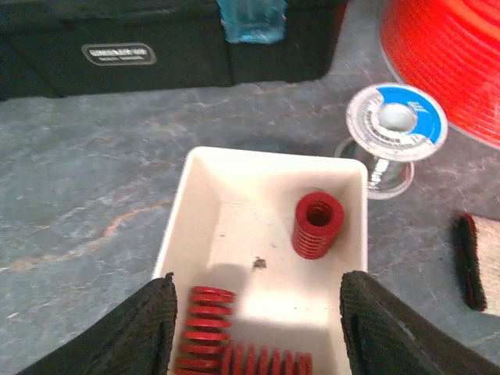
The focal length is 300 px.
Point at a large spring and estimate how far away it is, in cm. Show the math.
Position in the image: (205, 339)
Edge pixels: (186, 329), (228, 338)
Apparent span = sqrt((228 - 186)^2 + (338 - 329)^2) = 43 px
Actual span ≈ 2.7 cm
Distance = focal length * actual span / apparent span = 300 * 2.7 / 43 = 18.8 cm
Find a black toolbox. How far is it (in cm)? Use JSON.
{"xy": [89, 46], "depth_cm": 25.3}
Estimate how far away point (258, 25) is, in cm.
22.5
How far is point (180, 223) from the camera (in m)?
0.178
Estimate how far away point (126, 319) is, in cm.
6.9
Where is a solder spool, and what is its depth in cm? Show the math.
Position in the image: (396, 124)
Edge pixels: (348, 105), (416, 160)
Apparent span = sqrt((416 - 348)^2 + (160 - 105)^2) = 87 px
Actual span ≈ 5.7 cm
Distance = focal length * actual span / apparent span = 300 * 5.7 / 87 = 19.7 cm
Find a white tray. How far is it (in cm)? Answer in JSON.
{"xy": [237, 198], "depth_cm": 23.5}
